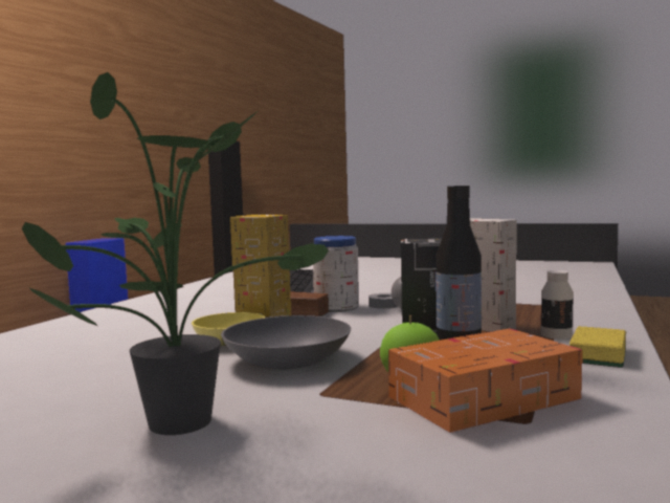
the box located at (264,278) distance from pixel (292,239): 110 centimetres
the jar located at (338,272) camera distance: 107 centimetres
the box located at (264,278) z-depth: 93 centimetres
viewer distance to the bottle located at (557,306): 86 centimetres
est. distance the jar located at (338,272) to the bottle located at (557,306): 39 centimetres
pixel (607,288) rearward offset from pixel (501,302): 36 centimetres
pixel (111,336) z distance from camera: 95 centimetres
